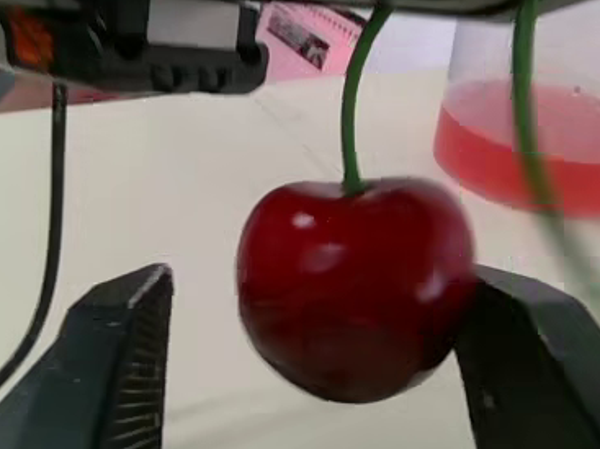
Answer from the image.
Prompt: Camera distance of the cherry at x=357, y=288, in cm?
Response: ~7.9 centimetres

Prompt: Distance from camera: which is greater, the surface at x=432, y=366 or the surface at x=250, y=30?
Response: the surface at x=250, y=30

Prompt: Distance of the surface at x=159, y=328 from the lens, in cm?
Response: ~9.5 centimetres

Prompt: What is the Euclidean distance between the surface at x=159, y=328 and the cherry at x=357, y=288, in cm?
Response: ~3.3 centimetres

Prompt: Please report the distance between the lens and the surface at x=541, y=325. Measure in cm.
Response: ~7.7 centimetres

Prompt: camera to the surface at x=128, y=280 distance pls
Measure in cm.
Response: ~9.5 centimetres

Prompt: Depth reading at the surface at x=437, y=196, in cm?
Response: ~8.7 centimetres

